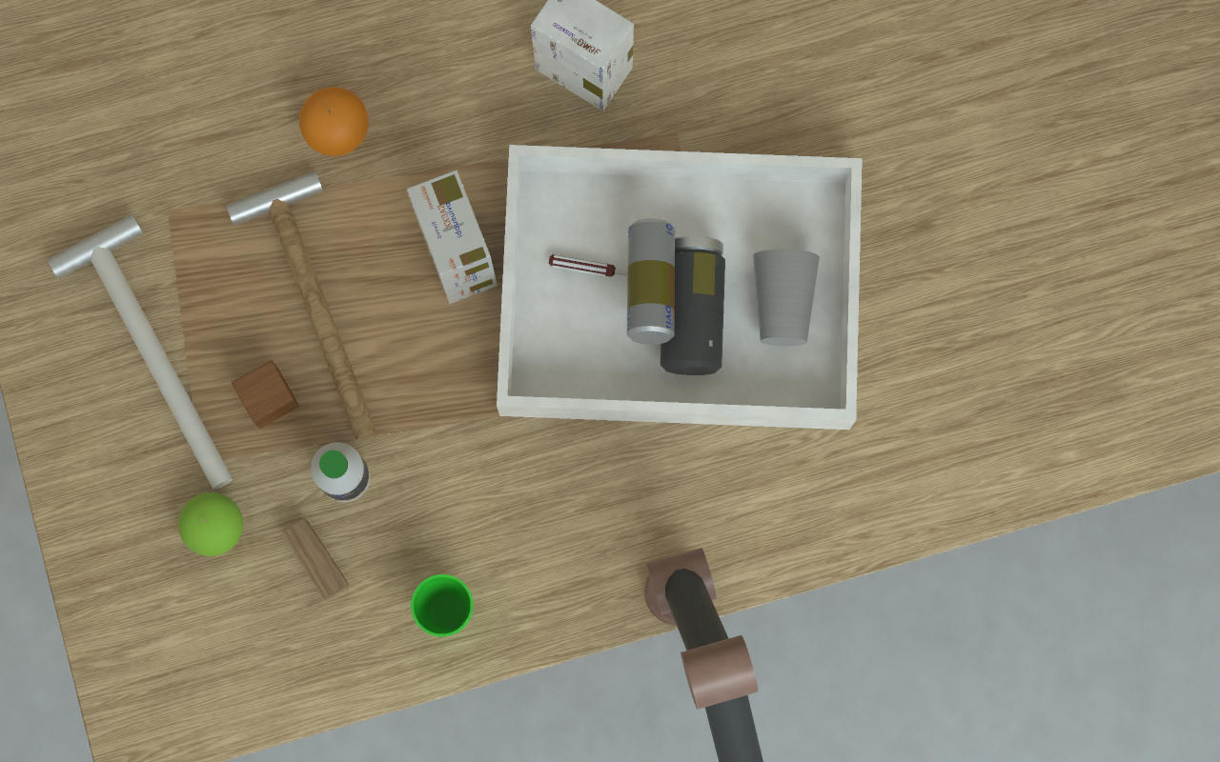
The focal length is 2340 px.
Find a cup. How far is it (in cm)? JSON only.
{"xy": [441, 605], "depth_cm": 264.3}
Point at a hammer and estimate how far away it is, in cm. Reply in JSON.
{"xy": [143, 335], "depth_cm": 267.3}
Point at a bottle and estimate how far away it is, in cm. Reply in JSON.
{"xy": [340, 471], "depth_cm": 255.4}
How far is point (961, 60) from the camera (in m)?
2.753
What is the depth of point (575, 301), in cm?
270.0
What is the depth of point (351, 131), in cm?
267.6
